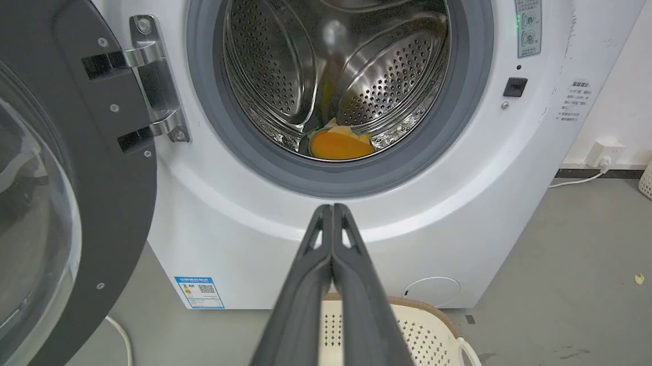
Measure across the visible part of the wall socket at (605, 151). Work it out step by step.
True size ≈ 10.3 cm
Edges: (596, 167), (612, 141)
Size in pixels = √((612 − 596)² + (167 − 141)²) = 31 px
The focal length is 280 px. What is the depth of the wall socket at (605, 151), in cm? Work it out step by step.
Depth = focal length × true size ÷ size in pixels = 280 × 10.3 ÷ 31 = 93.0 cm
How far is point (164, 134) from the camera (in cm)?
34.3
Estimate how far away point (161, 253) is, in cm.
46.2
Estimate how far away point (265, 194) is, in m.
0.412
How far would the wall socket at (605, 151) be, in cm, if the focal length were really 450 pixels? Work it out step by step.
Depth = focal length × true size ÷ size in pixels = 450 × 10.3 ÷ 31 = 149.5 cm
